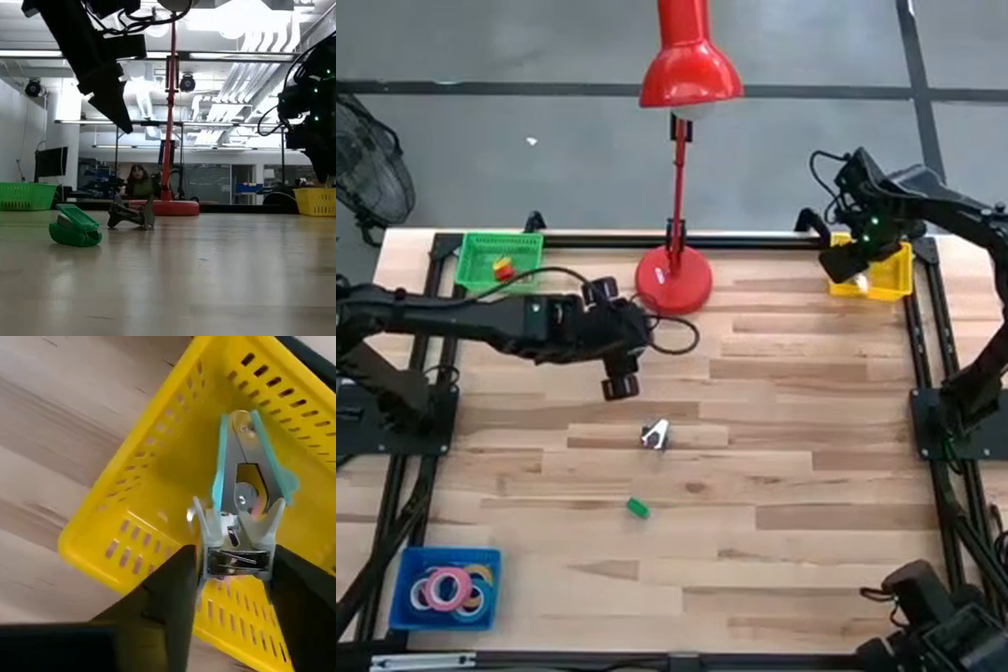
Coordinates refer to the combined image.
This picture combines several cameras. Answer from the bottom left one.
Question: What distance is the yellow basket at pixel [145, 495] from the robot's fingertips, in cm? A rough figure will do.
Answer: 8 cm.

